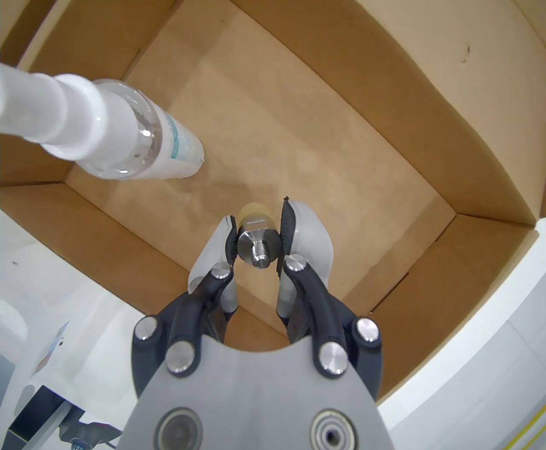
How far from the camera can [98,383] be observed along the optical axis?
0.721ft

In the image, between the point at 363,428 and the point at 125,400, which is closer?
the point at 363,428

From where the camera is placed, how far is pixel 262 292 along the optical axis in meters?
0.196

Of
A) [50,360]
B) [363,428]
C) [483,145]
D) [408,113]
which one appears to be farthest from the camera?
[50,360]

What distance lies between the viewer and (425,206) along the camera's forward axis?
18.6 centimetres

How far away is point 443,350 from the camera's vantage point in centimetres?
22.3

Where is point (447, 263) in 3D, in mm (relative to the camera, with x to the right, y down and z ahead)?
(160, 43, 168)

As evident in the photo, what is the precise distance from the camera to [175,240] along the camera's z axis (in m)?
0.184

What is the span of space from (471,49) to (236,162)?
0.180m

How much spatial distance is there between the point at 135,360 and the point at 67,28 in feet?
0.565

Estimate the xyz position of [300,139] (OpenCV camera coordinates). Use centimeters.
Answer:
(2.9, -6.4, 17.1)

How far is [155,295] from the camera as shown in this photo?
5.64 inches

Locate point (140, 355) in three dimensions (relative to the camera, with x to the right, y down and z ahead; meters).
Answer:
(-0.039, 0.044, 0.062)

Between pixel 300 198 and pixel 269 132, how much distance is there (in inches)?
2.44

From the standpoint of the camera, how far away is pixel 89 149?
0.065 metres

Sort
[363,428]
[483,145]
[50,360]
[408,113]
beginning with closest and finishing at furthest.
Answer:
[363,428], [483,145], [408,113], [50,360]

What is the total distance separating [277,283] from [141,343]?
0.142m

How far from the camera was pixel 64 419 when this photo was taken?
0.751ft

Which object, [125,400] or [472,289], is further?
[125,400]

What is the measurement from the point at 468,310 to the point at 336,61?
0.200 metres

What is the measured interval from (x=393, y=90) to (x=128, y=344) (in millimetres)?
330

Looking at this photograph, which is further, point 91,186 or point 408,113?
point 91,186

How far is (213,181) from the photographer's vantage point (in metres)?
0.175
